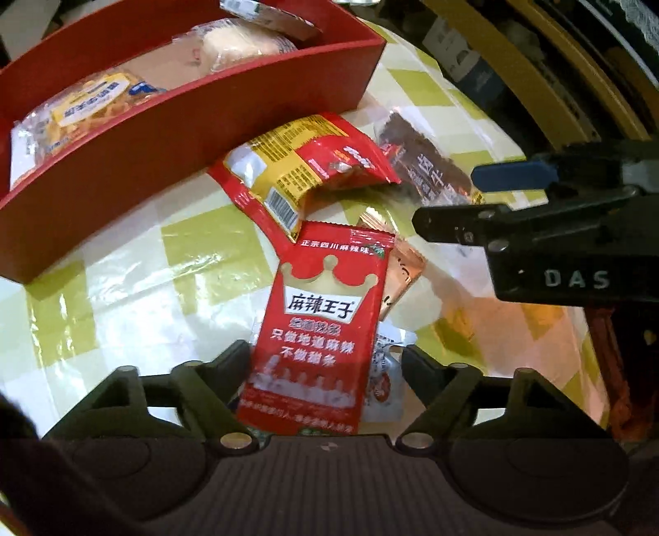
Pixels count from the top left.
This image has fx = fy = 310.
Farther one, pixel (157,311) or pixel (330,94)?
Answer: Pixel (330,94).
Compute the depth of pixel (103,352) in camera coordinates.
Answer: It's roughly 13.7 cm from the lens.
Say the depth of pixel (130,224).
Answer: Around 15.8 cm.
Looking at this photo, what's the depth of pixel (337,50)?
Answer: Approximately 14.4 cm.
